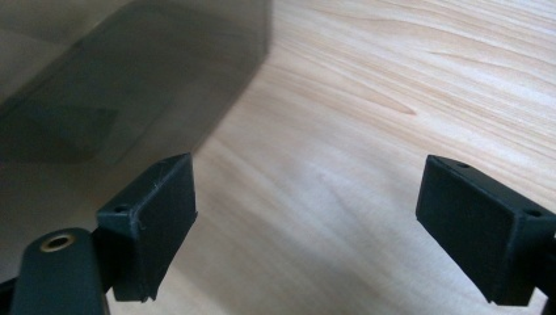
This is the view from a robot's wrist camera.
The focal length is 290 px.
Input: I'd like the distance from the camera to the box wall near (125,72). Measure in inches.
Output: Approx. 6.9 inches
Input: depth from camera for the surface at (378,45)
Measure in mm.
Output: Approx. 173 millimeters
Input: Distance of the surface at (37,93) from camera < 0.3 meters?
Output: Yes
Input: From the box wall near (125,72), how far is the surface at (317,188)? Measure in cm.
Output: Approx. 13.8 centimeters
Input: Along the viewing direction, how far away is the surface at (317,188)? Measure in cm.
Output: Approx. 13.3 centimeters
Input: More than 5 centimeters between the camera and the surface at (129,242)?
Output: Yes
